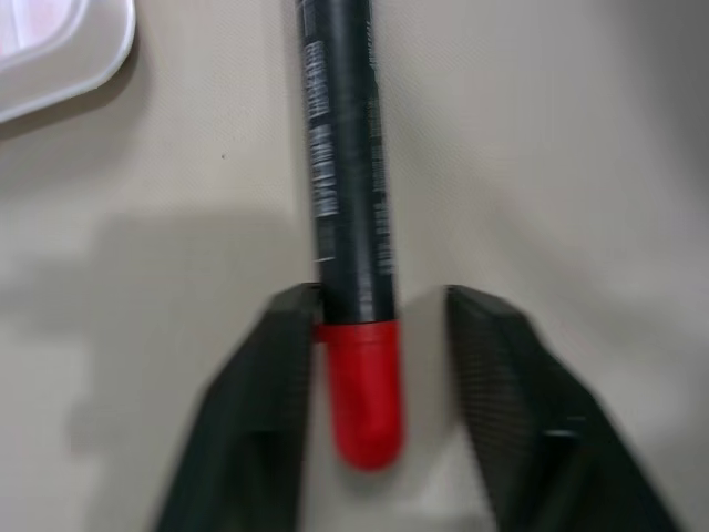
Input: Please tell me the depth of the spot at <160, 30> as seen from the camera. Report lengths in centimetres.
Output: About 11 centimeters.
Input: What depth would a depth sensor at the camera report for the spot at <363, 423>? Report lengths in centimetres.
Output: About 9 centimeters.
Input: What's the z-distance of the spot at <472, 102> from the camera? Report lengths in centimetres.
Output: About 10 centimeters.
